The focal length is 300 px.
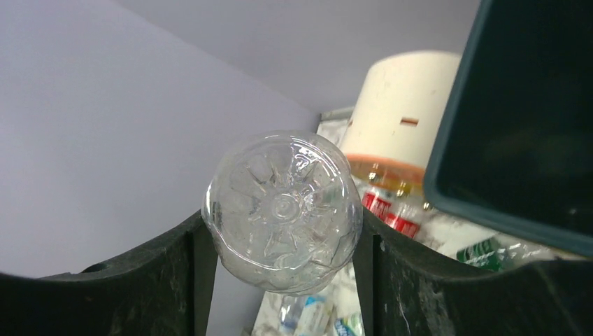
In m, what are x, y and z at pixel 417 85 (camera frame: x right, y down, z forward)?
(0.161, -0.114, 0.408)

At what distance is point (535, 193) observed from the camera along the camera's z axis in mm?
278

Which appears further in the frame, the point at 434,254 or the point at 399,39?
the point at 399,39

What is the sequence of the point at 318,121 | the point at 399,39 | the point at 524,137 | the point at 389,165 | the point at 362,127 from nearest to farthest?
1. the point at 524,137
2. the point at 389,165
3. the point at 362,127
4. the point at 399,39
5. the point at 318,121

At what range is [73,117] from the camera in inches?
27.27

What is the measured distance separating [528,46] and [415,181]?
0.206 metres

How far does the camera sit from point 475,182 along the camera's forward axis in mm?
239

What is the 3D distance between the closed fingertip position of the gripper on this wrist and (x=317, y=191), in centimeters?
2.8

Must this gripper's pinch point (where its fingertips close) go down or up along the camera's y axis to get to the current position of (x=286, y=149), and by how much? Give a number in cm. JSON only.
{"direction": "up", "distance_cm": 2.7}

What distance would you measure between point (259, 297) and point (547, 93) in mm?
914

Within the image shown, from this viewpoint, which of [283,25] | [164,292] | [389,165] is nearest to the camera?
[164,292]

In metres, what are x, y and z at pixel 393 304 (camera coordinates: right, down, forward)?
(0.026, 0.036, 0.081)

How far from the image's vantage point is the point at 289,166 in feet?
0.424

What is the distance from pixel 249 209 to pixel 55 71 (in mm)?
792

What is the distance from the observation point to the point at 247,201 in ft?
0.415

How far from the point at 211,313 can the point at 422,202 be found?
27.40 inches

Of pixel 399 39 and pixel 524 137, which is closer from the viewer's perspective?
pixel 524 137

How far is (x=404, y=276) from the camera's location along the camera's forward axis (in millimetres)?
73

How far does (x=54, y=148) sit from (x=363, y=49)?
709mm

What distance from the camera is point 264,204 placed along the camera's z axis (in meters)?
0.127

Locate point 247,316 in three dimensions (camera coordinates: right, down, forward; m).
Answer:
(-0.163, 0.461, 0.953)

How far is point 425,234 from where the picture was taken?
0.584 metres

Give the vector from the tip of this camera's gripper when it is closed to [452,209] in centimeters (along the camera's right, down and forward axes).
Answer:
(11.2, 0.9, 5.7)

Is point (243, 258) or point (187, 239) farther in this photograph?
point (243, 258)

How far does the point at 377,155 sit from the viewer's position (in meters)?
0.406

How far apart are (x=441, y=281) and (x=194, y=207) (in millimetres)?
862

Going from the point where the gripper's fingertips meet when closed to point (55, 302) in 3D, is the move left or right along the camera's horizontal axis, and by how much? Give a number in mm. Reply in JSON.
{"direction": "left", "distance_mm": 31}
